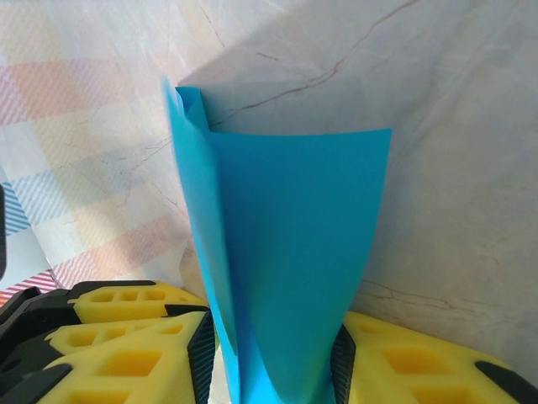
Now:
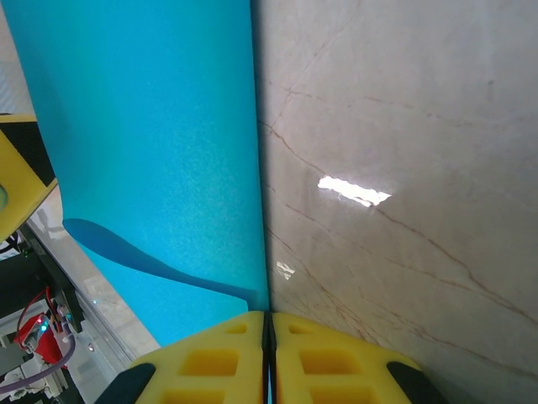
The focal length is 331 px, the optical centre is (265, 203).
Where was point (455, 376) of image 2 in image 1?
out of view
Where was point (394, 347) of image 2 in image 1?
moved
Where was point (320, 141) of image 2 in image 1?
out of view
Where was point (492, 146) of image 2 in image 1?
out of view
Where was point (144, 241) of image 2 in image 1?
out of view
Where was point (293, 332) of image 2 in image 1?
on the gripper
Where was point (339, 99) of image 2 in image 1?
out of view
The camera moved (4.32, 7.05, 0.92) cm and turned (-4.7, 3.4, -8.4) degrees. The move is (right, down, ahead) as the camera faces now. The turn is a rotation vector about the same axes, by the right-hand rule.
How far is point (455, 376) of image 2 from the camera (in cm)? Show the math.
In image 1: out of view, so can't triangulate
Depth ≈ 5.8 cm
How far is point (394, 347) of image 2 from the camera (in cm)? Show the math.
In image 1: it moved, so can't triangulate
Depth ≈ 6.6 cm
